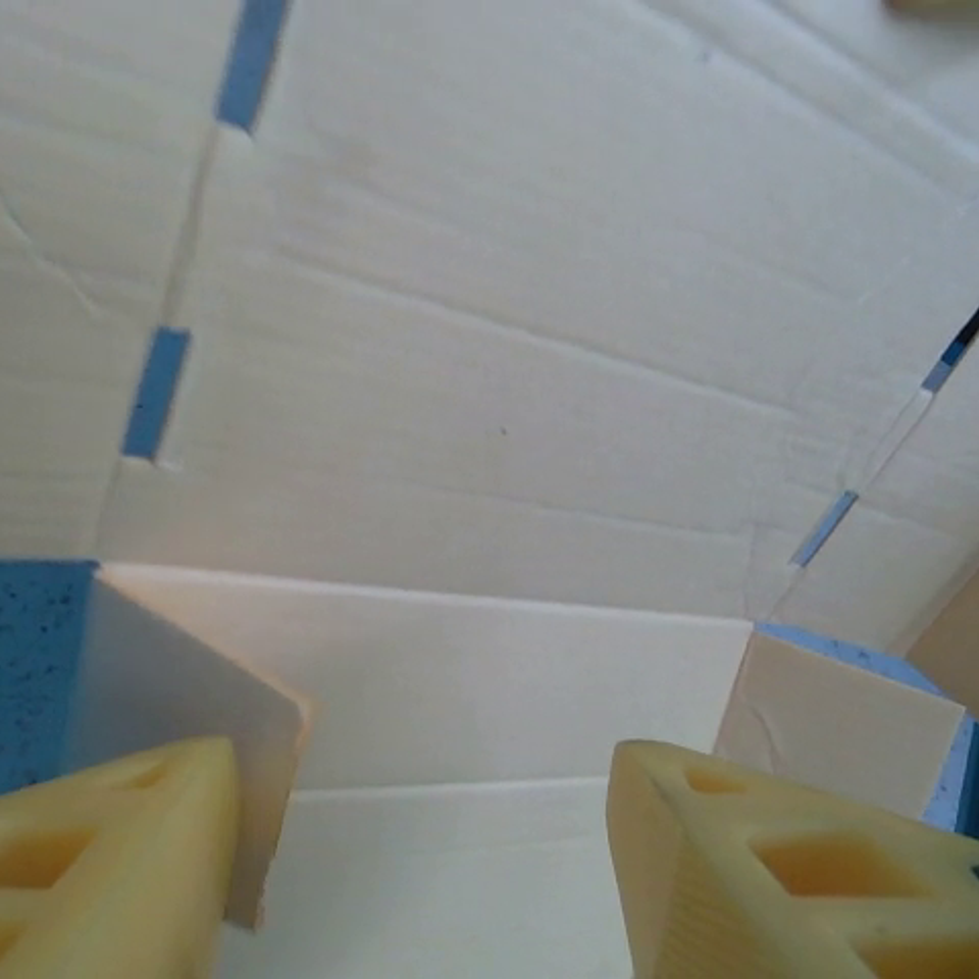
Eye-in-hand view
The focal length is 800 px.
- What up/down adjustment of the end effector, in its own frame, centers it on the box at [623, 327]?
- up 1.6 inches
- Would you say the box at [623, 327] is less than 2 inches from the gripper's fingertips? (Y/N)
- N
